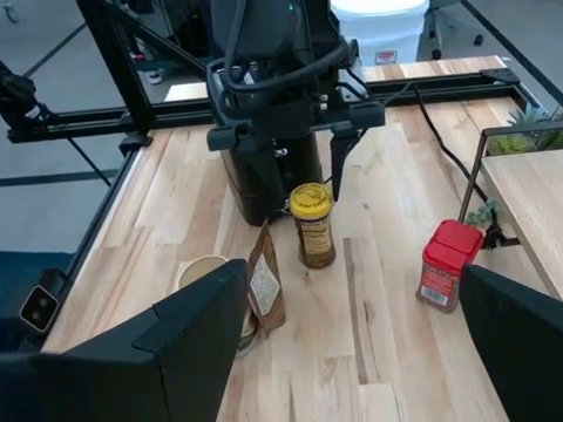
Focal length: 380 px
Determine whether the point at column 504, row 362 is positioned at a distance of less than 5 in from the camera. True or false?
true
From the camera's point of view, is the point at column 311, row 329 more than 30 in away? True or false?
false
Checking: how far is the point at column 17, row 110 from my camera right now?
around 30.7 in
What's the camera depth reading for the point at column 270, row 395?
around 15.1 in
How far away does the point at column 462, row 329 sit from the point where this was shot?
around 15.5 in
